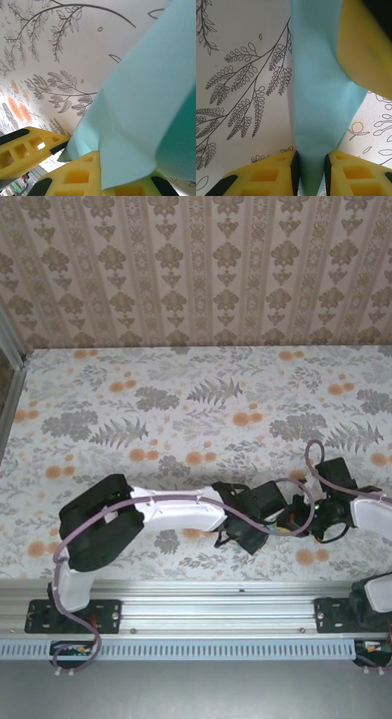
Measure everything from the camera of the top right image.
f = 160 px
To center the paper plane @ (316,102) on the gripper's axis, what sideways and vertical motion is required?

right by 3mm, up by 33mm

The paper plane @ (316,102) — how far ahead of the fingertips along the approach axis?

6mm

